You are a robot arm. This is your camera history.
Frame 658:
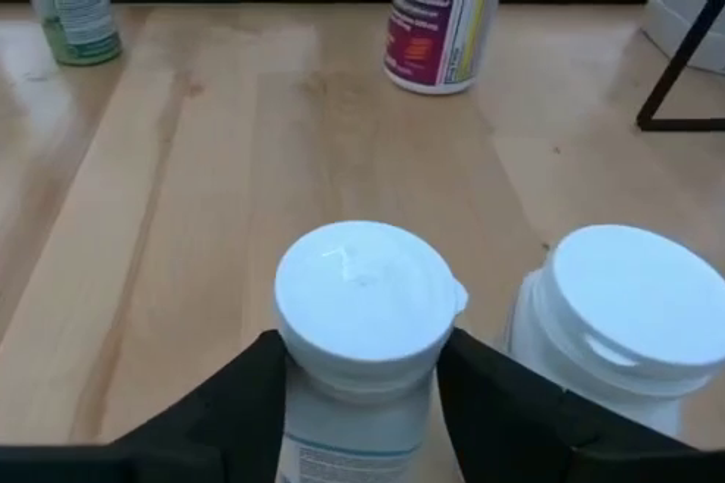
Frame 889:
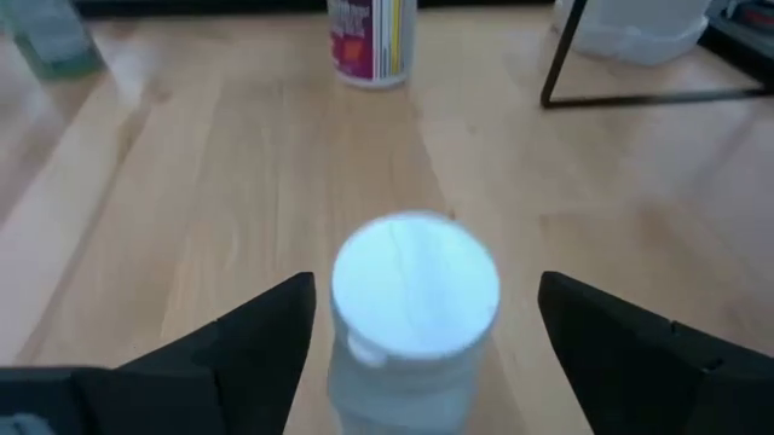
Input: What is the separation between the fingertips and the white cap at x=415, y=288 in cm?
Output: It measures 2.0 centimetres.
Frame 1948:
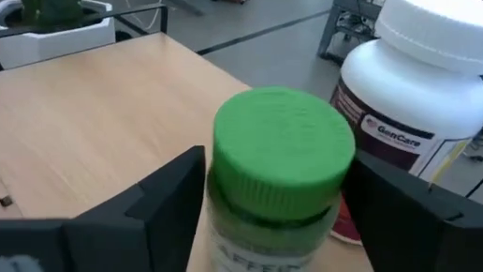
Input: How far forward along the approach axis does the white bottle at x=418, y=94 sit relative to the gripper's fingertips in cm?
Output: 1.5 centimetres or so.
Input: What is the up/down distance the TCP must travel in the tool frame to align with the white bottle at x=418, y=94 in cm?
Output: Move 1.9 centimetres up.
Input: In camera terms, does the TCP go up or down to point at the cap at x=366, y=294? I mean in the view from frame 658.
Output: That's a move up.
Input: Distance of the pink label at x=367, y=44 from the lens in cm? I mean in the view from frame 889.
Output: Roughly 27.6 centimetres.
